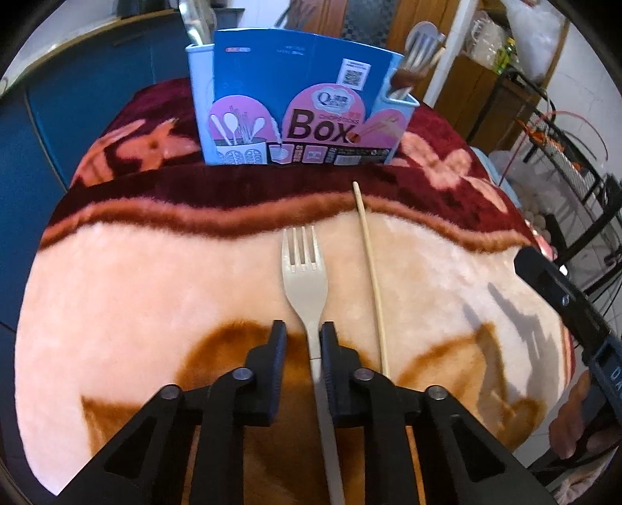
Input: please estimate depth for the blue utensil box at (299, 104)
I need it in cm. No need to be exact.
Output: 14
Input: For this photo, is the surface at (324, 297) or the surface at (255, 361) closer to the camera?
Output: surface at (255, 361)
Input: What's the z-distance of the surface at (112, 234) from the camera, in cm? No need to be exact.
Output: 14
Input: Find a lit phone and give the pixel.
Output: no lit phone in view
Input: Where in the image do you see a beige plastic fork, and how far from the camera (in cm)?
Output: (305, 272), 14 centimeters
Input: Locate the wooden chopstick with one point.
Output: (371, 264)
